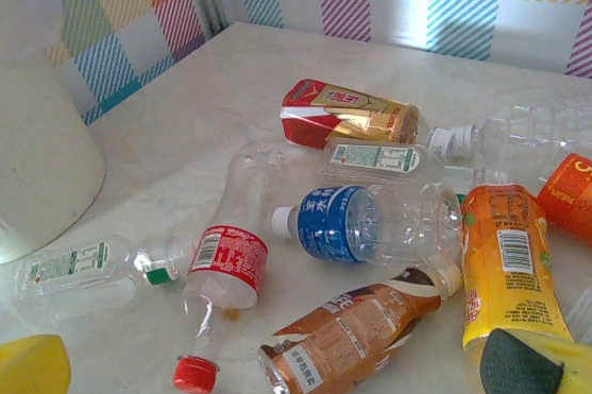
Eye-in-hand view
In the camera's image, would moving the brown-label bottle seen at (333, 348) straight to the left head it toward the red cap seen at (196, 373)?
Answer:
yes
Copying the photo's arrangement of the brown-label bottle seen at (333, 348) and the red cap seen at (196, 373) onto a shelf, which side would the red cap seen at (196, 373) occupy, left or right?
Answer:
left
